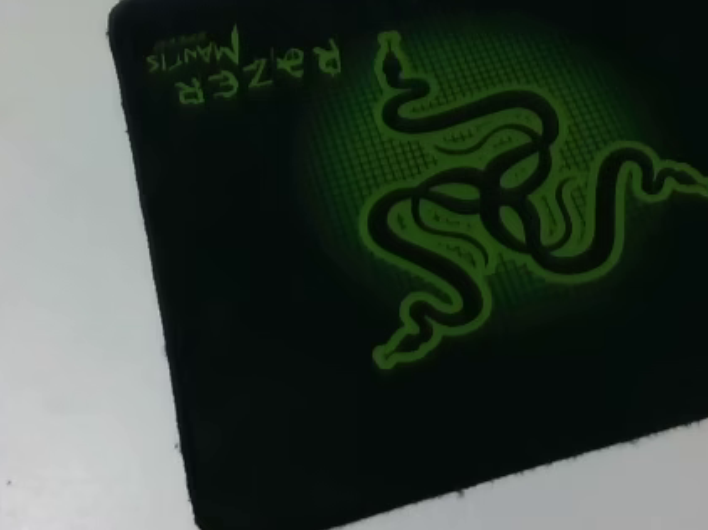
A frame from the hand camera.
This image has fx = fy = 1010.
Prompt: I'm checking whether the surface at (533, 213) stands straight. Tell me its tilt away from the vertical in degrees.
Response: Approximately 90 deg

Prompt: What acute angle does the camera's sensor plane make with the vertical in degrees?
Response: Approximately 64 deg

